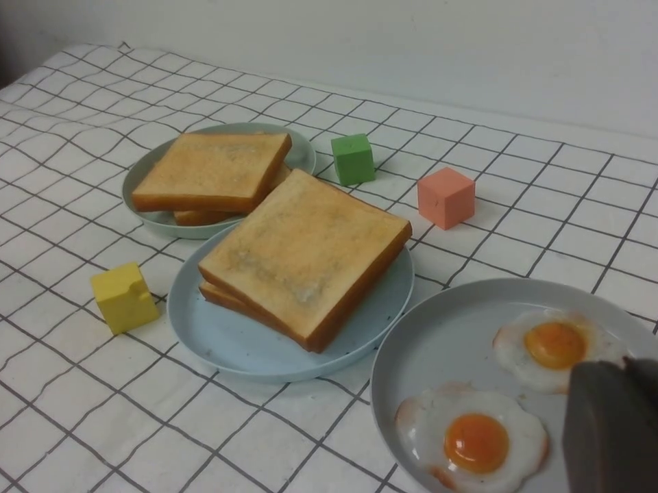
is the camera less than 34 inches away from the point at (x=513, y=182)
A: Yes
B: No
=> A
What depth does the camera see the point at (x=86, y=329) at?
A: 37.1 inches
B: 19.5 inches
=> B
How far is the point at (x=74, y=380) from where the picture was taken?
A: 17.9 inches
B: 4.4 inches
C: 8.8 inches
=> A
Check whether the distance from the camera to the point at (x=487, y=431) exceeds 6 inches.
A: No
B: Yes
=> B
